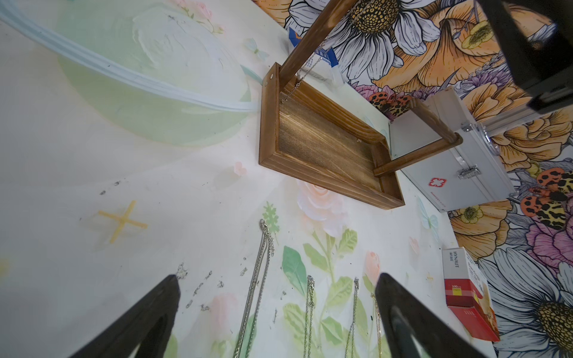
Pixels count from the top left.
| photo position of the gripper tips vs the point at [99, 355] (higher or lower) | higher |
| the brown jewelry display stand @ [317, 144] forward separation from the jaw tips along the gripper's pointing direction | 26.8 centimetres |
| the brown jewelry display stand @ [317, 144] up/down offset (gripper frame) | 2.8 centimetres down |
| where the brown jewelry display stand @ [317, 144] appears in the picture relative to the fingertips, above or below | above |
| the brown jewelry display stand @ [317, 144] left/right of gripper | right |
